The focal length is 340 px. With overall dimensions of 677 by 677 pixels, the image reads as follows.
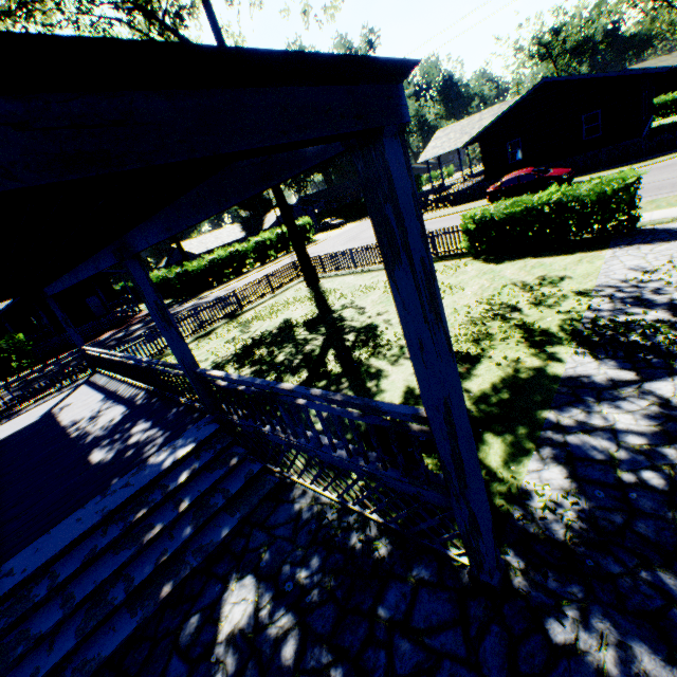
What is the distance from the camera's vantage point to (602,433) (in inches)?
181

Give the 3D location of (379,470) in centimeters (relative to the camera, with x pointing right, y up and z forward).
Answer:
(46, -148, 379)

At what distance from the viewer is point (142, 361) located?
8.15 meters

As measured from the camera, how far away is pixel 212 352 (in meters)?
13.8

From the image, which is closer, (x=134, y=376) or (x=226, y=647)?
(x=226, y=647)

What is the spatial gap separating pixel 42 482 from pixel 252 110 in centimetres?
827

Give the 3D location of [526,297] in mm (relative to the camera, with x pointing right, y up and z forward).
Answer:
(5044, 1094, 9094)

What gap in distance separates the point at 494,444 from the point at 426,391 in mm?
3140

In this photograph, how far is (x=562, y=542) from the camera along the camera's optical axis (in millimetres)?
3584

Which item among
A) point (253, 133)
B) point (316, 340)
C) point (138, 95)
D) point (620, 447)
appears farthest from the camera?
point (316, 340)

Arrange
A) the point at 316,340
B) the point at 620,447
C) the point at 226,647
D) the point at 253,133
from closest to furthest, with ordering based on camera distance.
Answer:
the point at 253,133 → the point at 226,647 → the point at 620,447 → the point at 316,340

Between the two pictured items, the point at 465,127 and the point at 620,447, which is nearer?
the point at 620,447

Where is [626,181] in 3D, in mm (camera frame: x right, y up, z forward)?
(8556, 4662, 10047)

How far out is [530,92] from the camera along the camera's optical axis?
2453 cm

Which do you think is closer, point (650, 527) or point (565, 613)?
point (565, 613)

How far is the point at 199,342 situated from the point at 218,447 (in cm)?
1183

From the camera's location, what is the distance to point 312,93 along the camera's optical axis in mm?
1450

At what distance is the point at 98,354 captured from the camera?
11.6 metres

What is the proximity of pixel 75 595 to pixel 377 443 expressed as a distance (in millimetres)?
4234

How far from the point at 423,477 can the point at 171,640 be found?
3621 millimetres

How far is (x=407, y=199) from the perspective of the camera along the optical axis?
81.5 inches

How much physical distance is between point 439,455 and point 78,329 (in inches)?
1563

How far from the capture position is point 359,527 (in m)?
4.50
